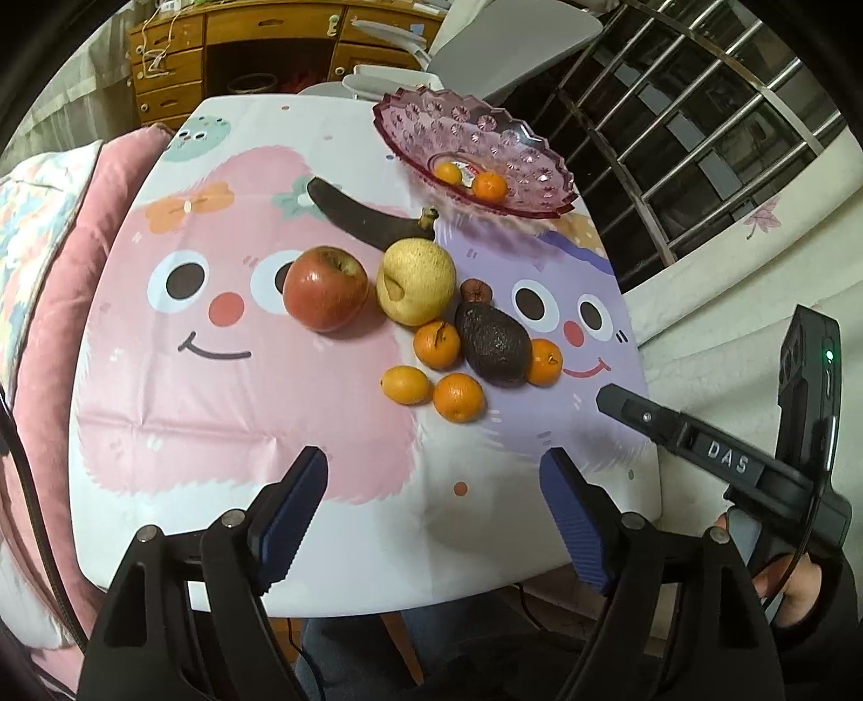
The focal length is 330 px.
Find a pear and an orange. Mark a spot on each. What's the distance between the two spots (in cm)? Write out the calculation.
Pear: pixel (415, 286), depth ≈ 24.2 cm
Orange: pixel (459, 398), depth ≈ 25.8 cm
Offset across the image ≈ 9.1 cm
Depth offset = 25.8 − 24.2 = 1.6 cm
Straight-line distance = √(offset across the image² + depth offset²) = √(9.1² + 1.6²) = 9.2 cm
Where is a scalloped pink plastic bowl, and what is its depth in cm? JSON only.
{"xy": [426, 127], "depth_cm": 38.2}
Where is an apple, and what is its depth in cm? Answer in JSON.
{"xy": [324, 290], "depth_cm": 22.8}
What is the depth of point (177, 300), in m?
0.23
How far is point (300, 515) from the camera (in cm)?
8.7
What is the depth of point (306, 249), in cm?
29.1
